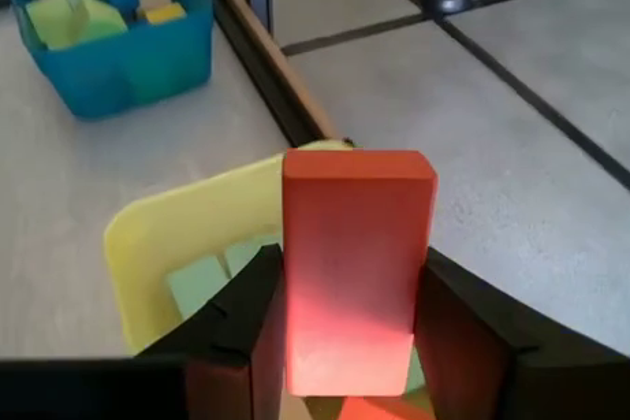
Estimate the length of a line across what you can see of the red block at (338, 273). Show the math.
Physical size ≈ 2.7 cm
Opposite edges: (286, 273), (418, 273)
Size in the image = 418 - 286 = 132 px
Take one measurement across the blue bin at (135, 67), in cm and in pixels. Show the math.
Physical size ≈ 12.3 cm
Opposite edges: (22, 35), (211, 35)
Size in the image = 211 - 22 = 189 px
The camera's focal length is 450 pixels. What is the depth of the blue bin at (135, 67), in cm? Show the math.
Depth = focal length · physical size / size in the image = 450 · 12.3 / 189 = 29.3 cm
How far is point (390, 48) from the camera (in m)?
1.804
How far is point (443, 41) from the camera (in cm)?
184.0
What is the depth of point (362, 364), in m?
0.101
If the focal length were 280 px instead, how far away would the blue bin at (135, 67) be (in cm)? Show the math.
Depth = focal length · physical size / size in the image = 280 · 12.3 / 189 = 18.2 cm
